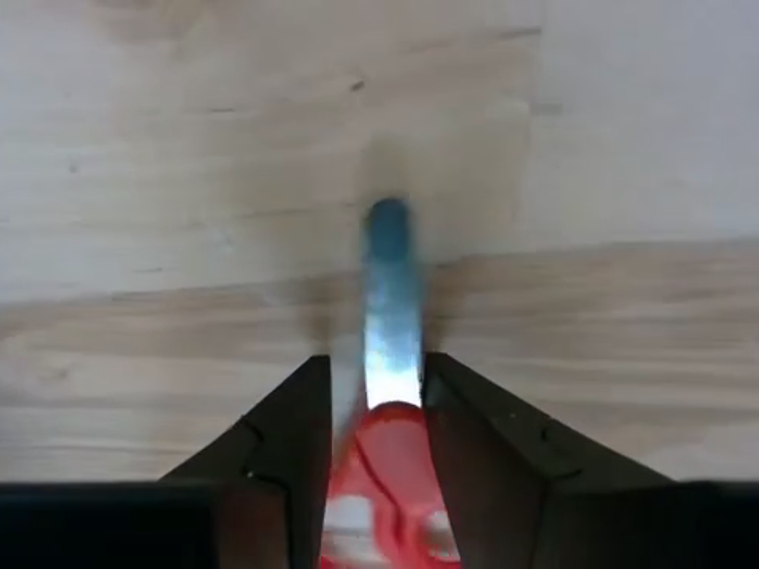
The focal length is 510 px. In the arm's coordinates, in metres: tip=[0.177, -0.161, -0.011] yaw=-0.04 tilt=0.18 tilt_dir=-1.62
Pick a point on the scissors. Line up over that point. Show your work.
Scissors: pixel (385, 459)
Spot straight below the gripper: (384, 378)
Gap right in the picture ≈ 0.000 m
Gap up in the picture ≈ -0.015 m
Picture right, in the arm's axes = (cos(yaw), sin(yaw)) = (cos(-0.04), sin(-0.04)) = (0.999, -0.040)
Picture up, in the arm's axes = (-sin(yaw), cos(yaw)) = (0.040, 0.999)
Move = gap right · picture right + gap up · picture up = 0.000 · (0.999, -0.040) + (-0.015) · (0.040, 0.999) = (-0.001, -0.015) m
Target = tip + move = (0.177, -0.161) + (-0.001, -0.015) = (0.176, -0.176) m
Length of the move = √((-0.001)² + (-0.015)²) = 0.015 m
Lined up already (within 0.02 m)? 0.015 < 0.02, so yes
